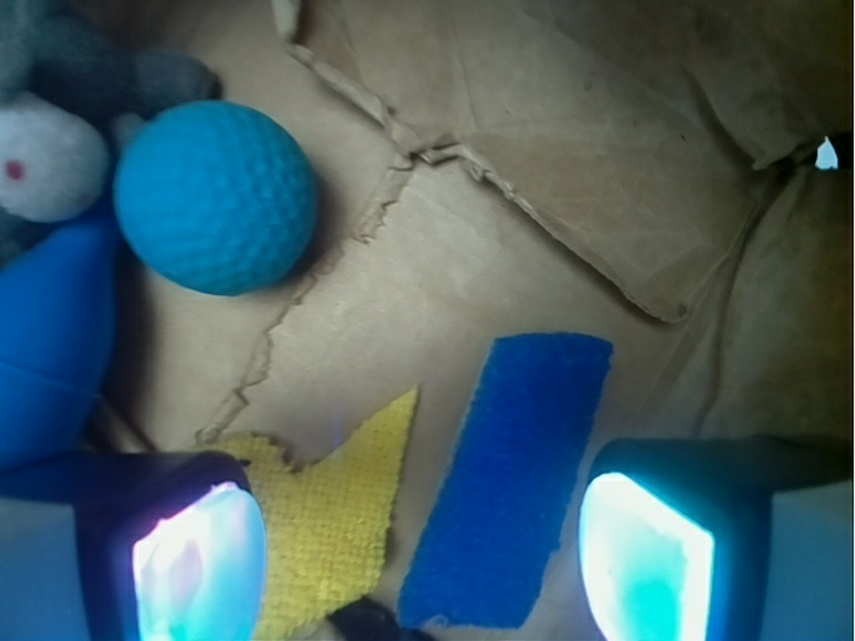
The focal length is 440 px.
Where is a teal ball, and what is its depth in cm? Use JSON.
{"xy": [214, 198], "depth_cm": 7.9}
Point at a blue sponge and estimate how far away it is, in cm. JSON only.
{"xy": [509, 476], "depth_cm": 9.2}
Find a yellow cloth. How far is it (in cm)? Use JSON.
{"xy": [334, 522], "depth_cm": 10.5}
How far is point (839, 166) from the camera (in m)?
0.090
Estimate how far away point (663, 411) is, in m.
0.112
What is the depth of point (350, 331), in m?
0.114
